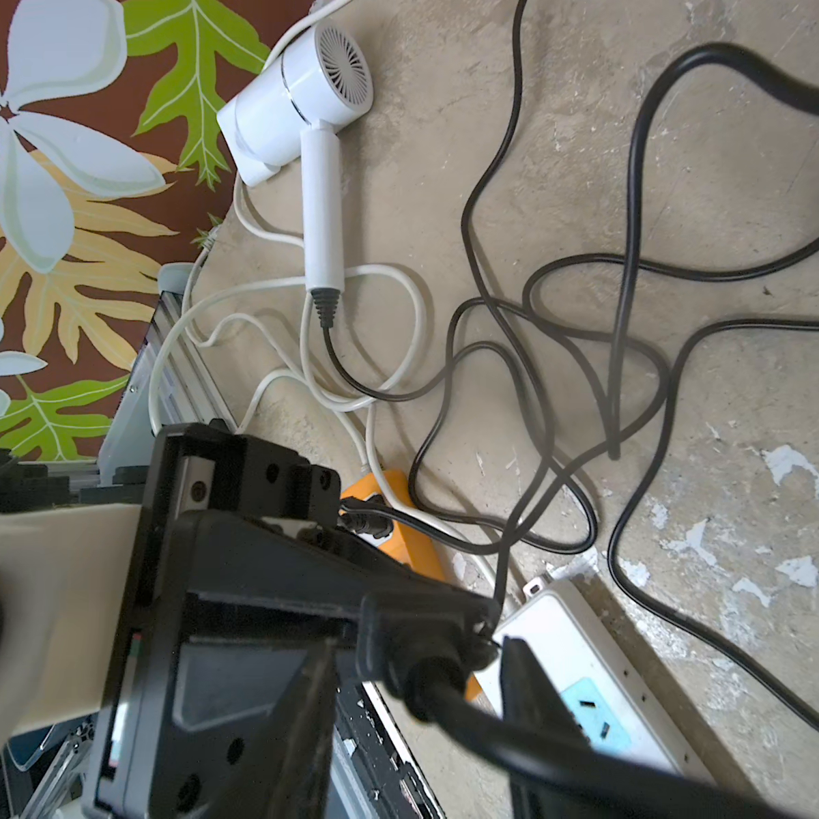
Prompt: Where does the white power strip @ [628, 726] sit laterally compared with the fingertips, in m?
Response: right: 0.109 m

Prompt: Question for the scene: gripper goes 0.1 m ahead in its facing direction — is the white power strip @ [628, 726] still beyond it? Write 1 for yes and 0 for no.
Response: 0

Prompt: up or down in the picture so the gripper points at the white power strip @ [628, 726]
Response: down

